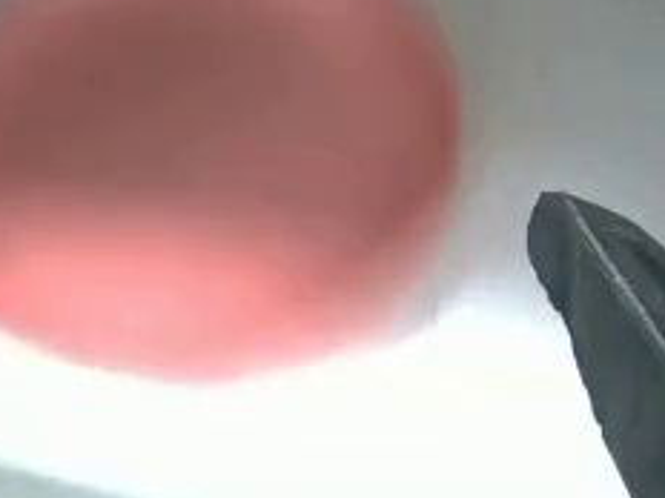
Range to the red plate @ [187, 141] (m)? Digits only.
0.304
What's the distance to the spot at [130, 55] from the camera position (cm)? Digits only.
31.4
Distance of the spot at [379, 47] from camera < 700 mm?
yes
